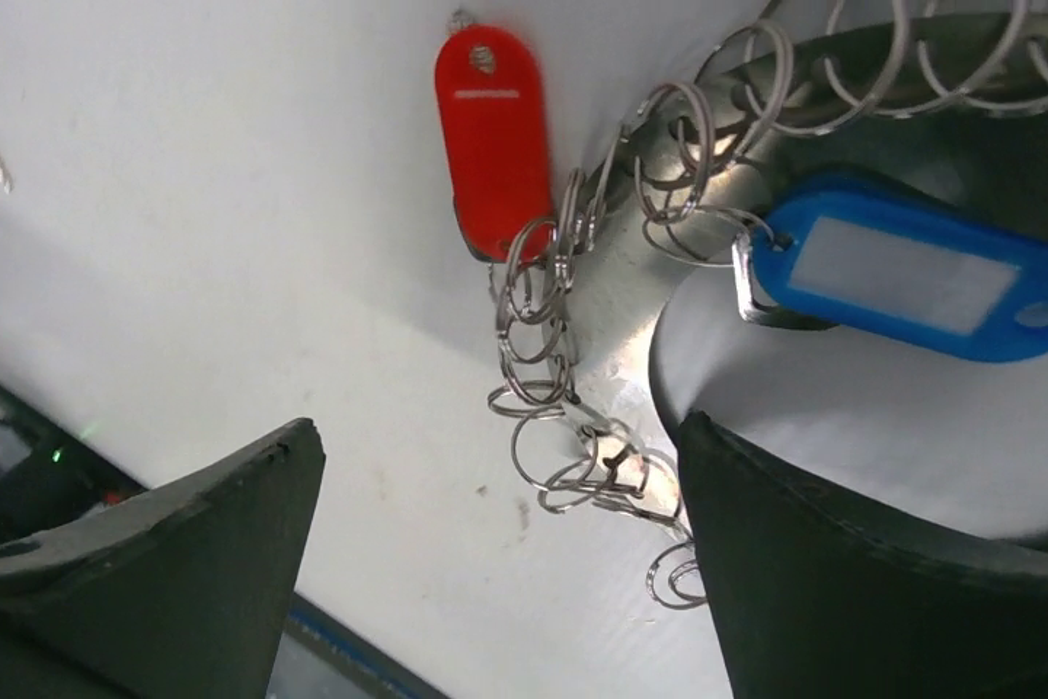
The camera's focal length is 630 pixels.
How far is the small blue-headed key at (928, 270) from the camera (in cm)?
9.4
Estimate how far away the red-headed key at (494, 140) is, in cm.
11.7
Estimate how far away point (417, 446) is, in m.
0.220
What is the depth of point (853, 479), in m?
0.136
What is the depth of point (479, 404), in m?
0.187
